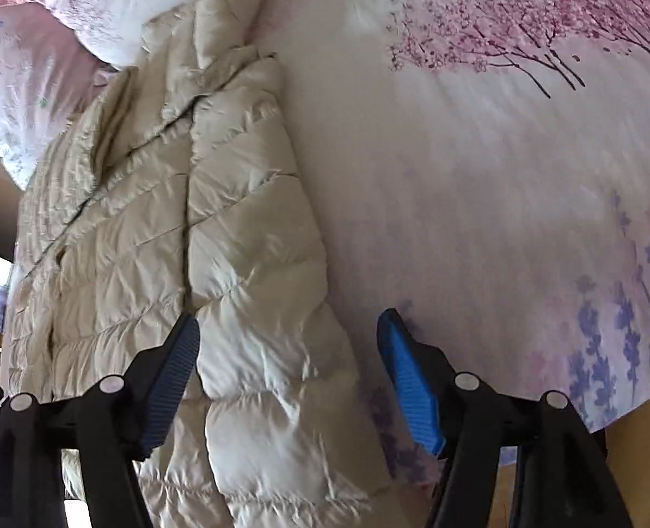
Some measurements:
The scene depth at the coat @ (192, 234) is 18.4 centimeters.
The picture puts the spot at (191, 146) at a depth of 21.3 centimeters.
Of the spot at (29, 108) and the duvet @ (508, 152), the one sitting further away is the spot at (29, 108).
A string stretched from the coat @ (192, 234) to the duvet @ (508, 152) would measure 17.3 centimeters.
